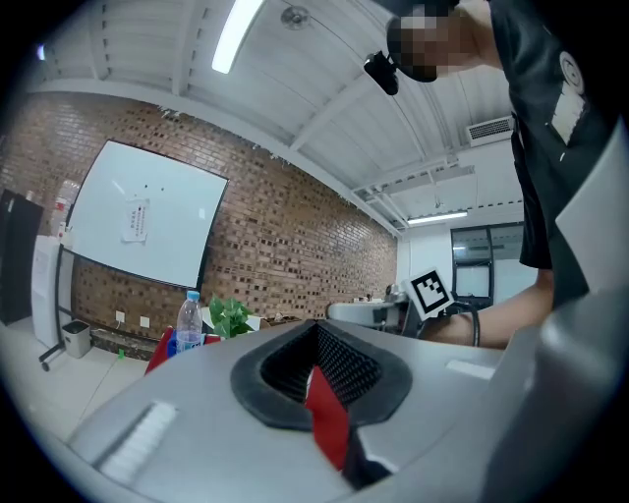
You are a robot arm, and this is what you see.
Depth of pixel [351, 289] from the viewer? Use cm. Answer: 241 cm.
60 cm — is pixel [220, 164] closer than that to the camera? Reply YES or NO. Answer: NO.
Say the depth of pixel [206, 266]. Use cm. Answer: 118 cm.
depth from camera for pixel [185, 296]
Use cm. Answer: 105 cm.
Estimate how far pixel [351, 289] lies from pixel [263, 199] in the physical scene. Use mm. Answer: 1903 mm.
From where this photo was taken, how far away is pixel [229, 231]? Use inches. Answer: 52 in.
